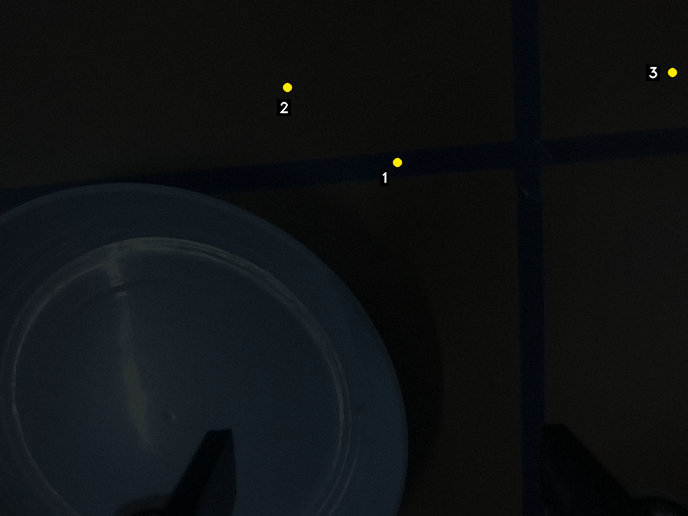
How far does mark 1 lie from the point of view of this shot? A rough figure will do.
approx. 194 mm
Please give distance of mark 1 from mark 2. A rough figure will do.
approx. 51 mm
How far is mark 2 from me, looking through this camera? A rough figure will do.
approx. 191 mm
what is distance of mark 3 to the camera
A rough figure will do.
approx. 184 mm
